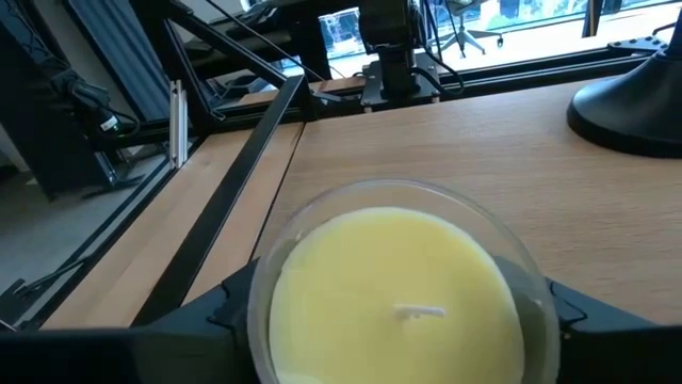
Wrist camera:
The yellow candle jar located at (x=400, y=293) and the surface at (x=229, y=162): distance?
About 0.523 meters
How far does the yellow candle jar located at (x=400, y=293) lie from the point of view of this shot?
About 0.062 meters
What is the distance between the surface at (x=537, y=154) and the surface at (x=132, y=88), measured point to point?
About 2.864 meters
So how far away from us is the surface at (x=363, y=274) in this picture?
About 0.063 meters
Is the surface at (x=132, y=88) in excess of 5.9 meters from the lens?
Nope
